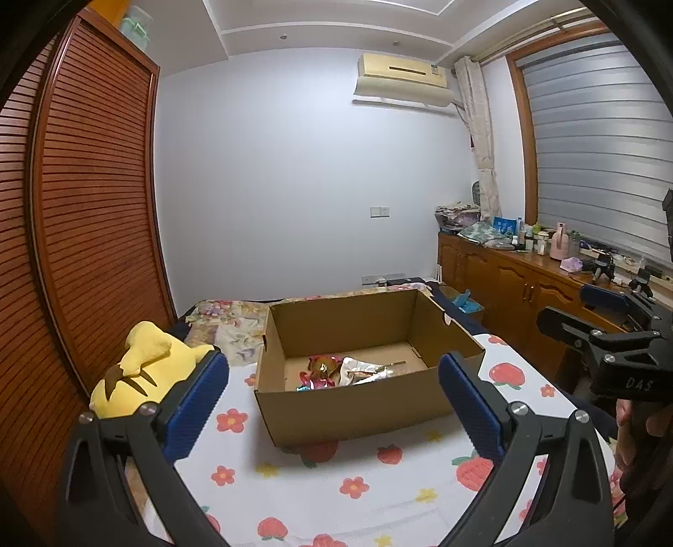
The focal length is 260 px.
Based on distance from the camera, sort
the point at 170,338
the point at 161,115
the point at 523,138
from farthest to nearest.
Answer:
the point at 161,115 > the point at 523,138 > the point at 170,338

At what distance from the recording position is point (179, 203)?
6.007ft

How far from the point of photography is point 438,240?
2.282 m

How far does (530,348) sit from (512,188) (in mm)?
1252

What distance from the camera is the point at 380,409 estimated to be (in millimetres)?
299

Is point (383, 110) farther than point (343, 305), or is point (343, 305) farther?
point (383, 110)

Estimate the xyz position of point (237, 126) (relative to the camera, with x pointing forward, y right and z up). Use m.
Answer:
(1.719, -0.780, 1.238)

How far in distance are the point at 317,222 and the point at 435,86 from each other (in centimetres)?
164.8

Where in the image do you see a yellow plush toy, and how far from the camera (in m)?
[143, 369], 0.511 m

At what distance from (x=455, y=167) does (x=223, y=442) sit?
8.443 ft

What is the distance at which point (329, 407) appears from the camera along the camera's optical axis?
0.283 meters

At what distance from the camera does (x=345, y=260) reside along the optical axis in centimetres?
223.1

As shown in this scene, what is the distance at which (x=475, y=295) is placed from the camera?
5.942 feet

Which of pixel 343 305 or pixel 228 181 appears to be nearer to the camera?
pixel 343 305

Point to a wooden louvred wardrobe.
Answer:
(83, 210)

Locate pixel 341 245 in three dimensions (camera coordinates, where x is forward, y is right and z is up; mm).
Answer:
(2184, 60, 285)

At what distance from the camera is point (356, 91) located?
168.2 cm

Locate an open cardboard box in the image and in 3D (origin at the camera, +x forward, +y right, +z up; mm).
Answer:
(357, 404), at (288, 28, -153)

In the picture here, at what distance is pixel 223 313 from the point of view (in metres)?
1.274

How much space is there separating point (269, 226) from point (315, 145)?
0.762 metres
